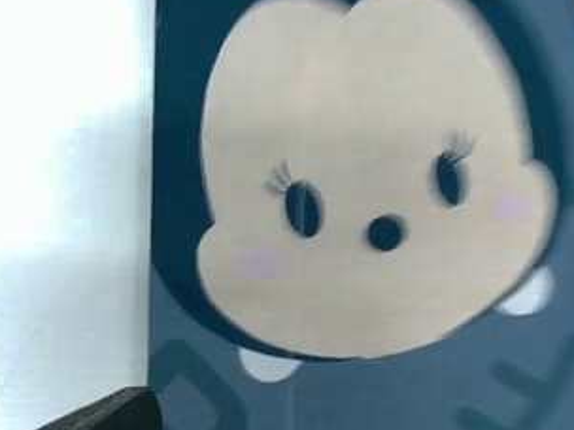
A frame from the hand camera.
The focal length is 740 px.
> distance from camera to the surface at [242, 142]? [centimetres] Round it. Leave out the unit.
25
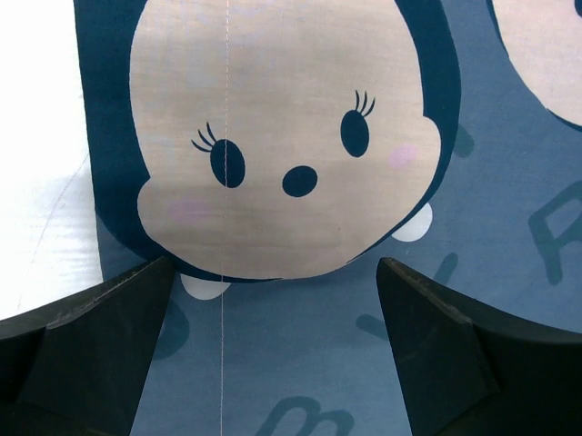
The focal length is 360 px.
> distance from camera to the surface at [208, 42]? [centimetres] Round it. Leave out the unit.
13
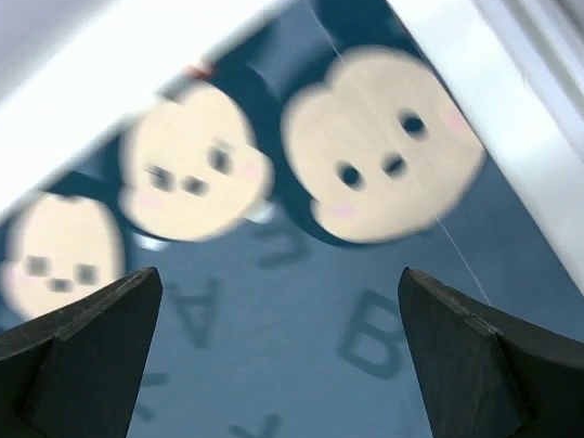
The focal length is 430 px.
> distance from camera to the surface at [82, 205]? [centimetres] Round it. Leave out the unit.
37
